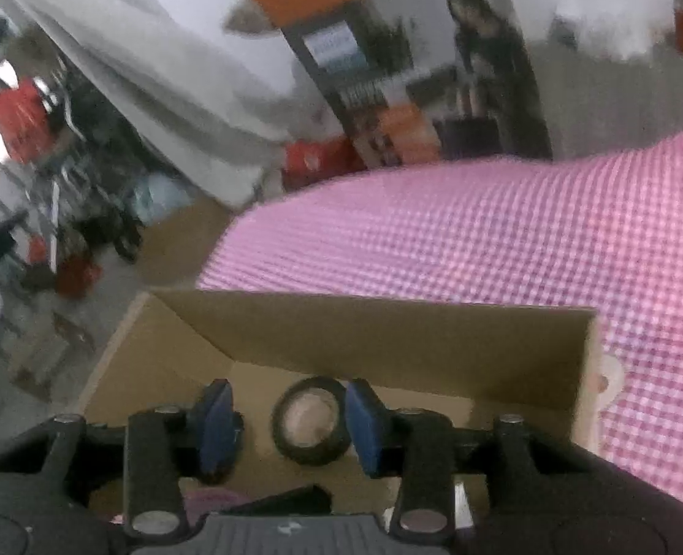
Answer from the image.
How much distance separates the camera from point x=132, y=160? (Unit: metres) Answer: 1.52
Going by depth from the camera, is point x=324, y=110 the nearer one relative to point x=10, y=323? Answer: Yes
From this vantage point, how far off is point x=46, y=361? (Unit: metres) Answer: 1.35
